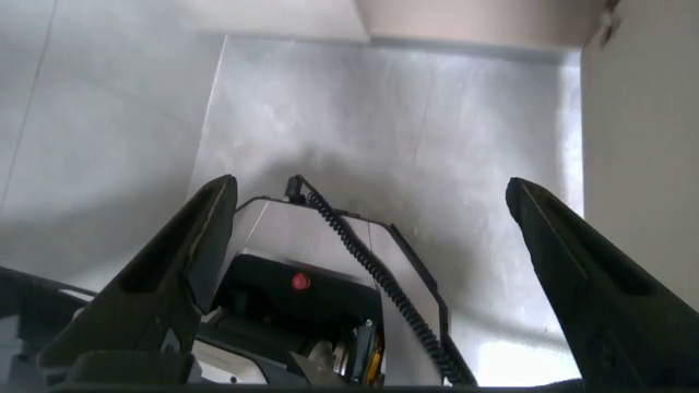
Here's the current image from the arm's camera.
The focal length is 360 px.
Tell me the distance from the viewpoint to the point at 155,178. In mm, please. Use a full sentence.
Measured from the camera, the point at 155,178 is 838 millimeters away.
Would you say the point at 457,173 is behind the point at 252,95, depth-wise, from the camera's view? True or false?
False.
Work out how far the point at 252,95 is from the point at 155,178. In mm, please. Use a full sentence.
The segment joining the point at 252,95 and the point at 155,178 has a length of 308 millimeters.
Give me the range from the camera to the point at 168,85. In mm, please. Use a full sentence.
From the lens, the point at 168,85 is about 810 millimeters away.
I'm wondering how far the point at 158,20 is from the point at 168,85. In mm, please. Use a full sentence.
As the crow flies, the point at 168,85 to the point at 158,20 is 135 millimeters.
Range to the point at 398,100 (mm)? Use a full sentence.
The point at 398,100 has a depth from the camera of 797 millimeters.
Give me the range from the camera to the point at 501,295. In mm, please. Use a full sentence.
The camera sees the point at 501,295 at a depth of 711 millimeters.
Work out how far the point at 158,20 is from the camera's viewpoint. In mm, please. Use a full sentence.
Looking through the camera, the point at 158,20 is about 751 millimeters away.
